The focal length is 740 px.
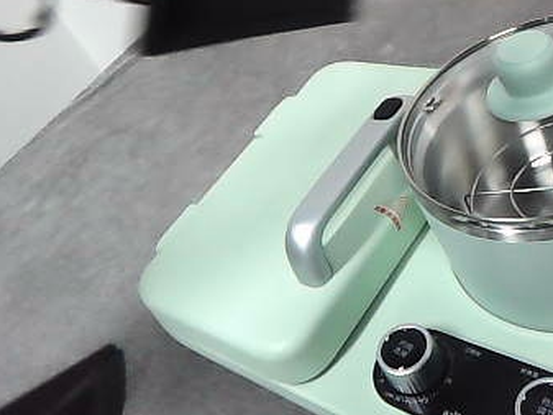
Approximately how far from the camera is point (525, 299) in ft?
1.224

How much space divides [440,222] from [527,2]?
1.356 feet

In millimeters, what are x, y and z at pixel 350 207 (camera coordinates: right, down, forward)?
(45, 0, 451)

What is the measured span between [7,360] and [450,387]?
439mm

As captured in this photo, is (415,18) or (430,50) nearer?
(430,50)

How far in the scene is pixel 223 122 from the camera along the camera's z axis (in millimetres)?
795

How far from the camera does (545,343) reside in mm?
384

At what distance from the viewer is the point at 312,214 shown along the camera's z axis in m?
0.436

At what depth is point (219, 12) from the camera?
31.3 cm

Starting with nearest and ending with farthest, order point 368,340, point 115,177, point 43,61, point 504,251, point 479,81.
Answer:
point 504,251 < point 479,81 < point 368,340 < point 115,177 < point 43,61

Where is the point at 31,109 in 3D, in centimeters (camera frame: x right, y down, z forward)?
(-49.8, -20.3, 157.6)

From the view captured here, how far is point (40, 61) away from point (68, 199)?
0.847m

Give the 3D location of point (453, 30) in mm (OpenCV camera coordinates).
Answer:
(176, -177, 719)

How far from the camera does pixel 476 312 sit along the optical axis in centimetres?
41.7

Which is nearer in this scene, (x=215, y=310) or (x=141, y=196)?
(x=215, y=310)

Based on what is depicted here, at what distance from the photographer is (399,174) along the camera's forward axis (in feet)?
1.537

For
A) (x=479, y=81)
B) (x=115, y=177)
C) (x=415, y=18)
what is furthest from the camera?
(x=115, y=177)

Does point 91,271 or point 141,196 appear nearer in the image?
point 91,271

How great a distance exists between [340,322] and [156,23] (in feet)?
0.688

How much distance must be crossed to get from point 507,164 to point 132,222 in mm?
428

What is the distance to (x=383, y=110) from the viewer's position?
46.8cm

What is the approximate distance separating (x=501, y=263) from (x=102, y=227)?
1.613 ft

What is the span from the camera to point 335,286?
43.8 centimetres
